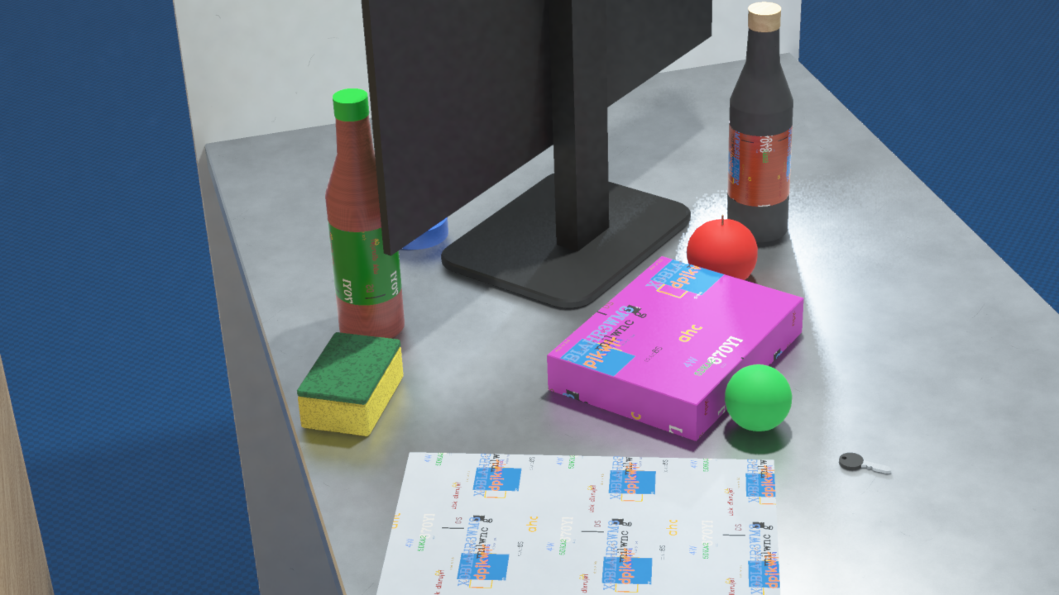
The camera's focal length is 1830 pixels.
The bottle at (360, 228) is how far from the camera?
A. 0.72 metres
B. 3.47 metres
C. 0.33 metres
D. 1.58 metres
D

What distance separates the point at (170, 322) from the camera?
A. 3.09 metres
B. 5.05 metres
A

Between the bottle at (360, 228) and the ball at (758, 397), what's the distance?
A. 0.57 metres
B. 0.38 metres
C. 1.33 metres
D. 0.87 metres
B

